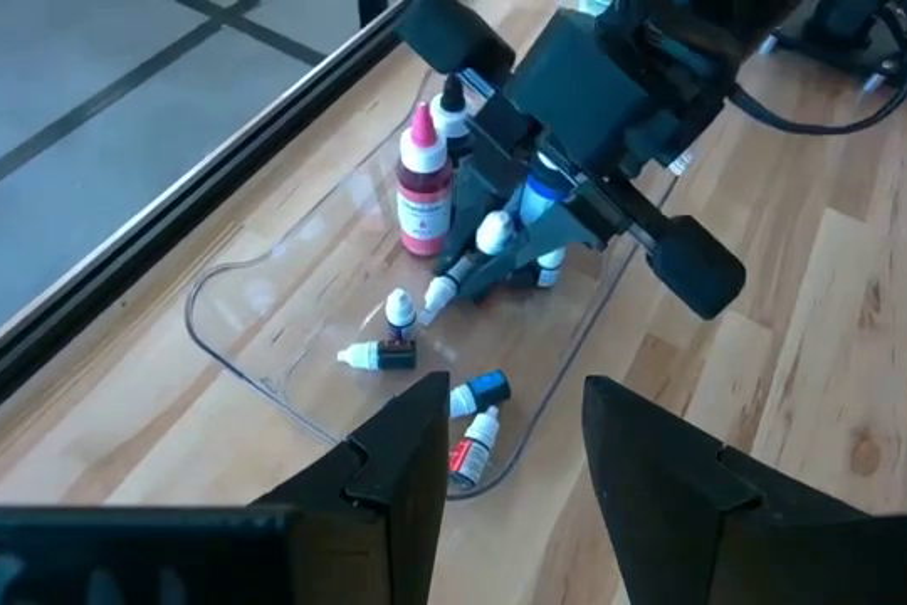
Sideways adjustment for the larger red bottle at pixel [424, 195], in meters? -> 0.044 left
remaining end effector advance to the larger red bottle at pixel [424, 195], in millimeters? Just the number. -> 246
